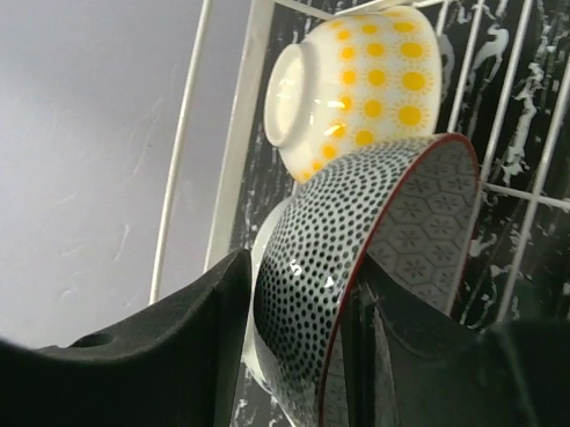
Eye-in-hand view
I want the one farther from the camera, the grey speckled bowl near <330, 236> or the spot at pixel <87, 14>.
Looks like the spot at pixel <87, 14>.
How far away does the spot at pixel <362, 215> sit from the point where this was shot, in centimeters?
Estimated at 11.7 centimeters.
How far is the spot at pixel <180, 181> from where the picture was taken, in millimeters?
663 millimeters, roughly.
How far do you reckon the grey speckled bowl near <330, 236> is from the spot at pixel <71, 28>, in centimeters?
Around 57.1 centimeters.
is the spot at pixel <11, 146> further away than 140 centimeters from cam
no
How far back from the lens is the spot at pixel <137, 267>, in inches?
The spot at pixel <137, 267> sits about 26.9 inches away.
